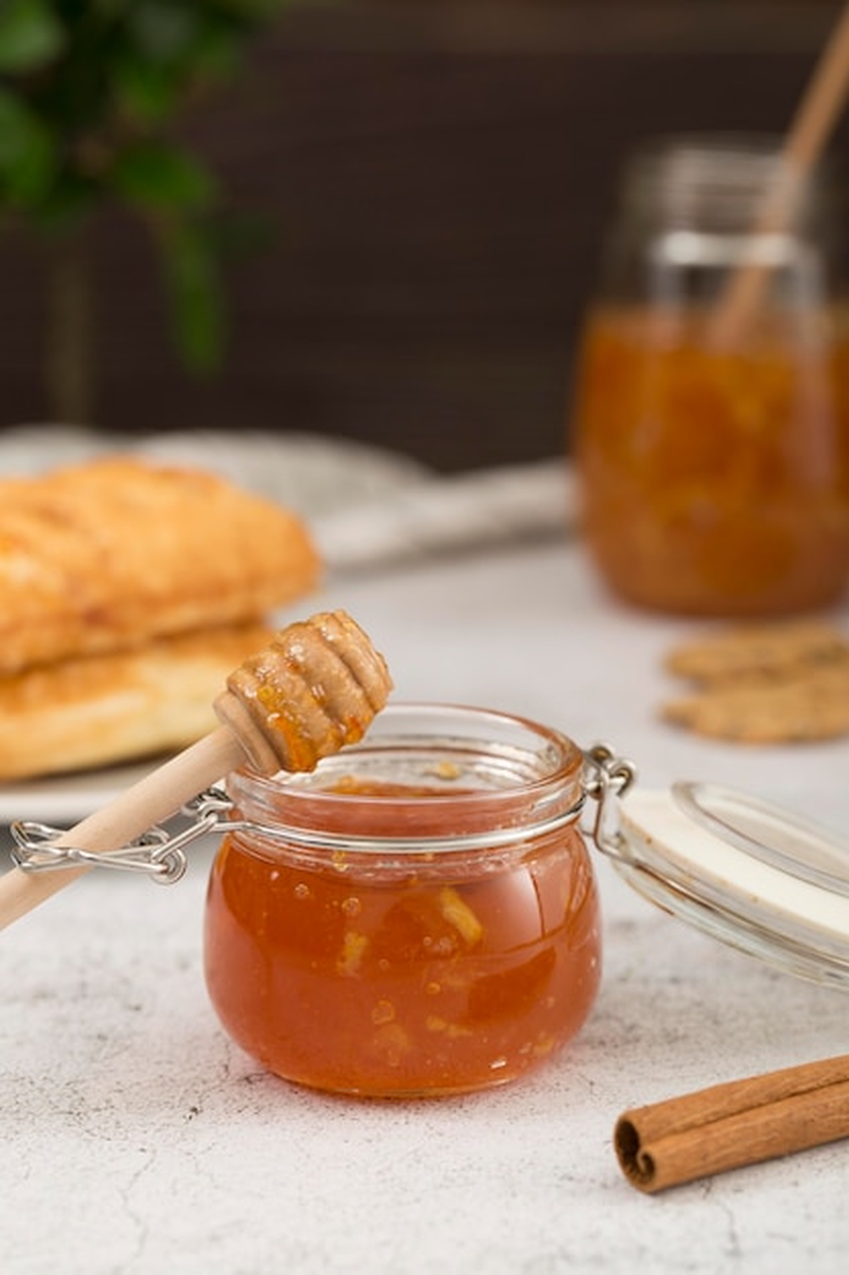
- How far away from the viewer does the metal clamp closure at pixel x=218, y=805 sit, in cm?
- 61.3 centimeters
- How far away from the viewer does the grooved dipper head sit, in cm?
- 57.6 centimeters
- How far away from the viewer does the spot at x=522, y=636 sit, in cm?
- 102.3 centimeters
